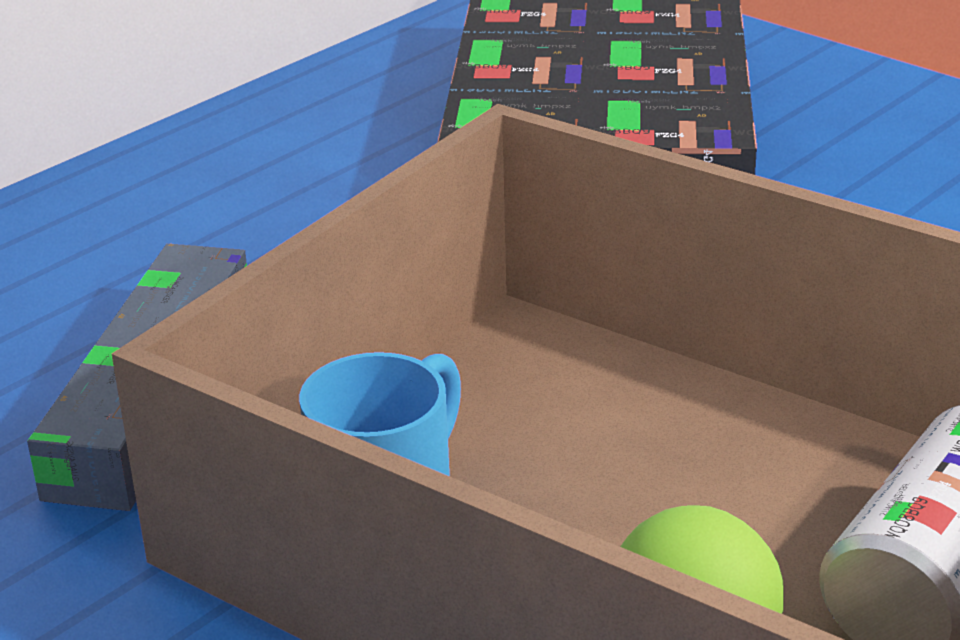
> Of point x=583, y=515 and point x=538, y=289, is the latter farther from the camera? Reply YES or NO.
YES
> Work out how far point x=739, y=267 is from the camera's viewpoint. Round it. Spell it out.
ninety-one centimetres
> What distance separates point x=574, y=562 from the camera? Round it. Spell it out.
sixty-five centimetres
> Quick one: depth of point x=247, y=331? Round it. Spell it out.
eighty-three centimetres
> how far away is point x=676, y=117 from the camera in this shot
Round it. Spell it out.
one hundred ten centimetres
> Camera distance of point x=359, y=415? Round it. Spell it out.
eighty-five centimetres
